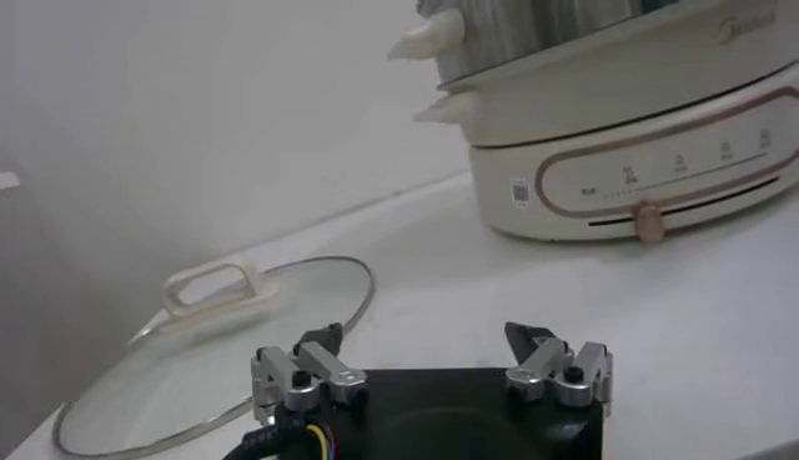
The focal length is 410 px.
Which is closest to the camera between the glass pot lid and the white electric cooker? the white electric cooker
